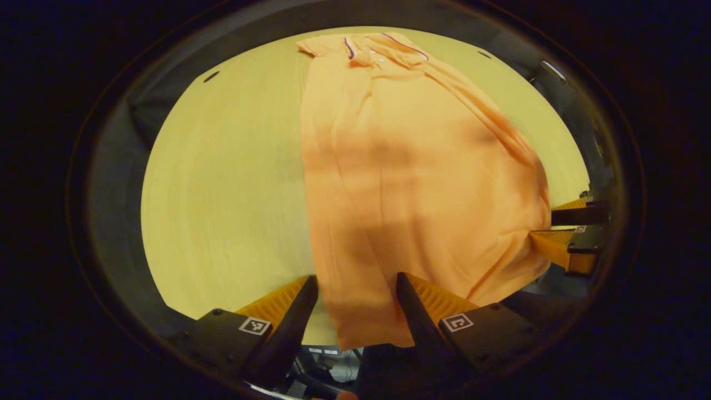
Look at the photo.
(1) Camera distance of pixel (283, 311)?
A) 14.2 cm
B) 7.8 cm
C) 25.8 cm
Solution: B
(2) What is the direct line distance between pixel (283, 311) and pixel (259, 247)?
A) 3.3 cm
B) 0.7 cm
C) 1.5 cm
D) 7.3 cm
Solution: D
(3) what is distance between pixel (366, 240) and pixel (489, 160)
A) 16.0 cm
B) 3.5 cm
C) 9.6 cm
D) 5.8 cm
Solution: A
